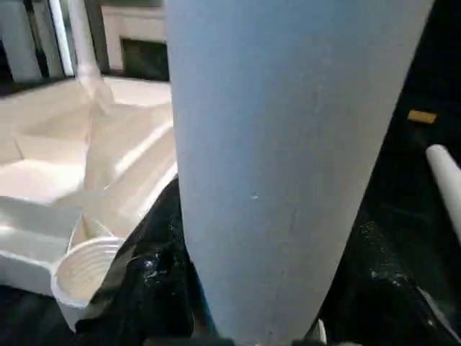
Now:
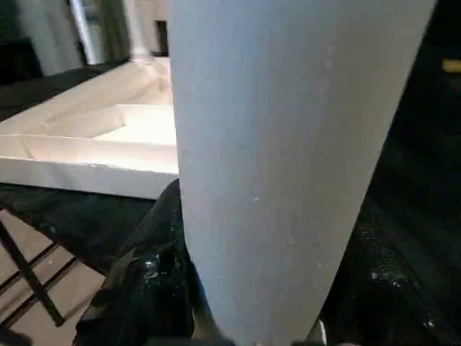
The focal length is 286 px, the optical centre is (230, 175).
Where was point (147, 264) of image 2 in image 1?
on the gripper
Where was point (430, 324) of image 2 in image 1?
on the gripper
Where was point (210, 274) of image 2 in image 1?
moved
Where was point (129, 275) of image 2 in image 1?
on the gripper
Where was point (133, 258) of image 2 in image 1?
on the gripper
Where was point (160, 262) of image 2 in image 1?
on the gripper
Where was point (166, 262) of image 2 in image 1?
on the gripper
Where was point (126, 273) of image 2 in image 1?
on the gripper
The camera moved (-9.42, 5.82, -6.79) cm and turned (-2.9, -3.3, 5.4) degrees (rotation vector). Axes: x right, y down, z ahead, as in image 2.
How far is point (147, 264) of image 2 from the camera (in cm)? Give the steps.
In image 1: it moves with the camera, so can't triangulate
Estimated depth ≈ 6.1 cm
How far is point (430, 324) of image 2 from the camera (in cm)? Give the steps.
In image 1: it moves with the camera, so can't triangulate
Estimated depth ≈ 5.2 cm
